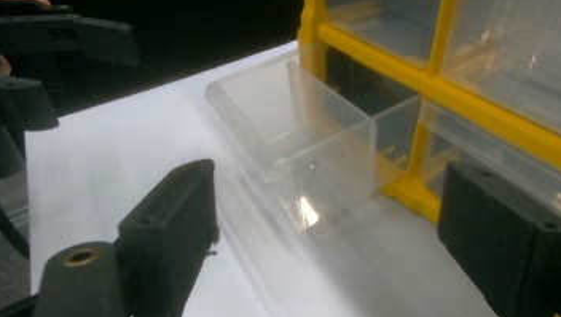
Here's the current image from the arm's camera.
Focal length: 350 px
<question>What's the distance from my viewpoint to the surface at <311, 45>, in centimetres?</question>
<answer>30.7 cm</answer>
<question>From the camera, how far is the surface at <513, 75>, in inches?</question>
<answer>7.1 in</answer>
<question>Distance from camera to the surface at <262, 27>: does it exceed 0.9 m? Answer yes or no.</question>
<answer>No</answer>
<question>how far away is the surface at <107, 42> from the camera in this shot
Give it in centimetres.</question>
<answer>22.8 cm</answer>
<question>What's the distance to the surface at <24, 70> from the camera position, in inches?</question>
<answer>9.3 in</answer>
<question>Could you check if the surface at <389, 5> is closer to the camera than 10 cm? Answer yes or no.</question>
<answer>No</answer>
